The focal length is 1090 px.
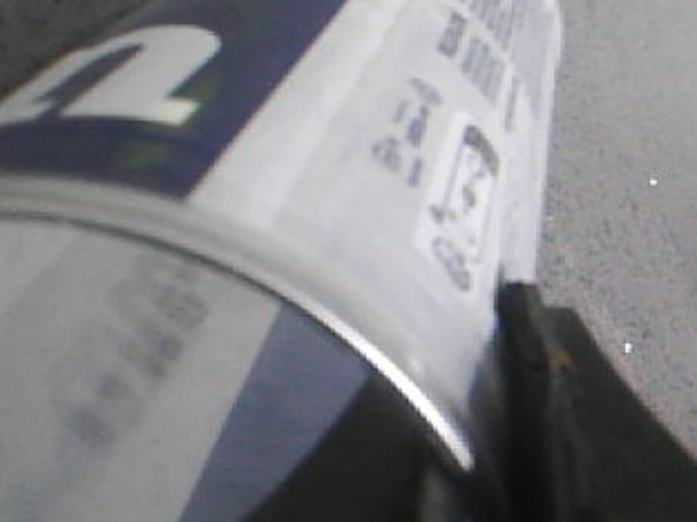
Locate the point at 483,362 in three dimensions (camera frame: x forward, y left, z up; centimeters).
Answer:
(11.0, -1.3, -1.0)

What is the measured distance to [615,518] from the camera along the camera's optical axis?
0.077 metres

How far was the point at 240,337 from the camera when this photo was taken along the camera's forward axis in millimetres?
159

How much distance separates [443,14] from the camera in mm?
157

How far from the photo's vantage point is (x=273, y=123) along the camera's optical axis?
113 millimetres

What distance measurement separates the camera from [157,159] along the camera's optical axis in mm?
101

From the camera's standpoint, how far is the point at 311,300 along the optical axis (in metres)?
0.094

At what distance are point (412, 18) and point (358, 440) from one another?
0.075 m

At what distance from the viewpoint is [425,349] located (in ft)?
0.329

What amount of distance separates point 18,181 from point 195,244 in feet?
0.054

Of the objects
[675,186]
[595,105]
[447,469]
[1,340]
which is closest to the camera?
[447,469]

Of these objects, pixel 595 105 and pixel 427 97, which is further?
pixel 595 105

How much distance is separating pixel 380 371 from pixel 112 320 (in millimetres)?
70

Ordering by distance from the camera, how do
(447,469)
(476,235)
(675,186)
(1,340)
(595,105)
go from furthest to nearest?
1. (675,186)
2. (595,105)
3. (1,340)
4. (476,235)
5. (447,469)

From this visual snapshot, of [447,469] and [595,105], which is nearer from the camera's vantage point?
[447,469]

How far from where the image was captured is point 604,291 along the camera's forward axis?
39.0 cm

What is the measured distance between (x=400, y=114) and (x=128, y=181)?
40mm

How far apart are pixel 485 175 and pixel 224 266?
0.170ft

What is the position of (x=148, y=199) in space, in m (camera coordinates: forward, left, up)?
(0.096, 0.017, 0.005)

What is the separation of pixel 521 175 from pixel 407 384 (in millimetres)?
63

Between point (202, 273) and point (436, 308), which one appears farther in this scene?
point (202, 273)

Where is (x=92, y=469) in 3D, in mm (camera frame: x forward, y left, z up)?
(148, 32, -26)

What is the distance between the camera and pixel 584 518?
0.262 ft
